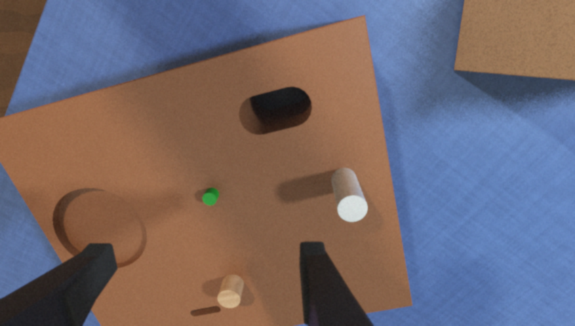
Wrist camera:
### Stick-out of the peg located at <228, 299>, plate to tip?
1.3 cm.

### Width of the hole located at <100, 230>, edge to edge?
5.5 cm.

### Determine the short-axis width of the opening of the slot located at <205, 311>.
0.5 cm.

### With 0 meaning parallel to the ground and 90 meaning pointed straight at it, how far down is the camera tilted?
68 deg.

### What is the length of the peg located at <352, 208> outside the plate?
3.2 cm.

